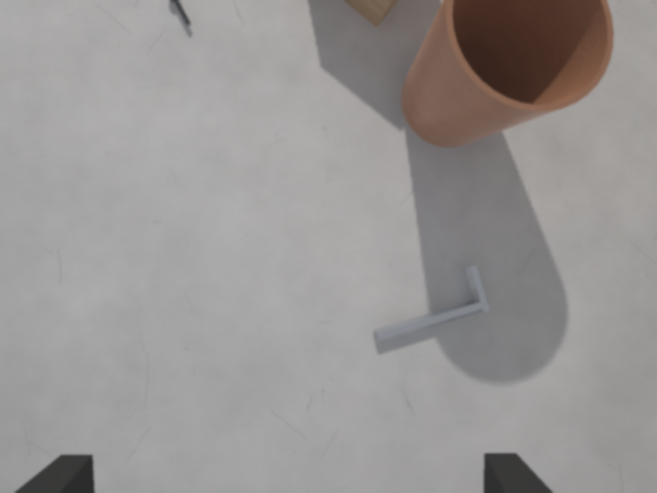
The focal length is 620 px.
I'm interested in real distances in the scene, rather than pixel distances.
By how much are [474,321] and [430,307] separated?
0.094ft

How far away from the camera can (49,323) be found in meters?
0.325

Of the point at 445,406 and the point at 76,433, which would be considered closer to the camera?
the point at 76,433

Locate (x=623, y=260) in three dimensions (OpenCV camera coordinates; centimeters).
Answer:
(18.6, 0.9, 39.1)

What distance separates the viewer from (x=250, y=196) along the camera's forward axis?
0.352 meters

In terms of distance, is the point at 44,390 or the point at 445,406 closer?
the point at 44,390

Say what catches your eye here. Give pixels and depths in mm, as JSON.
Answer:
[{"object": "cup", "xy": [508, 61], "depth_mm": 354}, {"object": "bolt", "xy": [182, 11], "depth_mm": 351}]

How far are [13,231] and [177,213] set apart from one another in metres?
0.084

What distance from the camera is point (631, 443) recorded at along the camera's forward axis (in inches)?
14.89

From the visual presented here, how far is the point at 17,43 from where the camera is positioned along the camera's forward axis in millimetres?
337

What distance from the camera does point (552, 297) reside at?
14.92 inches

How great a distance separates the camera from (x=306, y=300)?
351 millimetres

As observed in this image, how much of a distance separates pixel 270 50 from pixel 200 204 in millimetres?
100

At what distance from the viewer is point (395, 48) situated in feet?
1.240

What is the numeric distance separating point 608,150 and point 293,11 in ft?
0.711

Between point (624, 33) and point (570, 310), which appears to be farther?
point (624, 33)

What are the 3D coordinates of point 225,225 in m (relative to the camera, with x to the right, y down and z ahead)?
(-0.058, -0.012, 0.347)

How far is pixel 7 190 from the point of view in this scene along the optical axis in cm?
32.8
